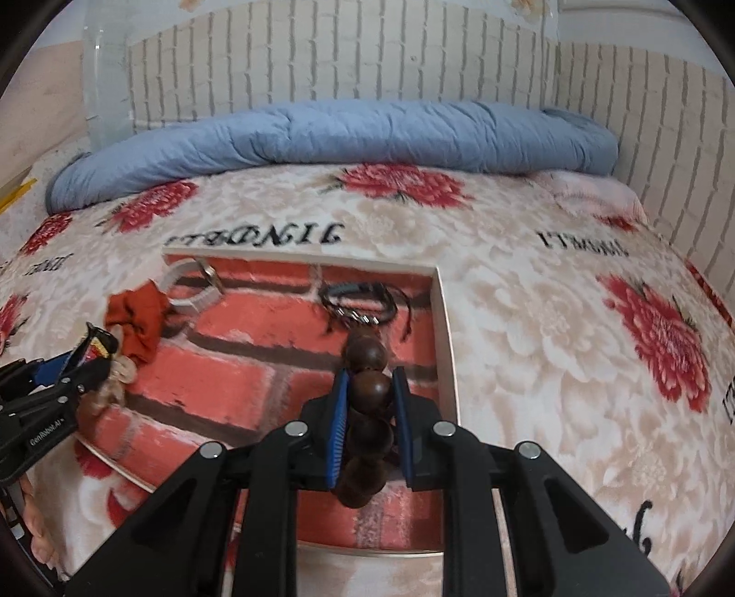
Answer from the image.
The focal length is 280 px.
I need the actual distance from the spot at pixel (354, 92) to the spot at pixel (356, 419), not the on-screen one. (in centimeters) They're about 110.1 cm apart.
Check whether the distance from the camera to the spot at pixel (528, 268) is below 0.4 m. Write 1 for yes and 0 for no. 1
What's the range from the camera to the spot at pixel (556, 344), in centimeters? 23.1 cm.
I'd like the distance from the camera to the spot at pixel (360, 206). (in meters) 0.421 m from the camera.
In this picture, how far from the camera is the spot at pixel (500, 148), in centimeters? 58.9 cm or so.
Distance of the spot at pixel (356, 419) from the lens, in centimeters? Roughly 11.3 cm from the viewpoint.
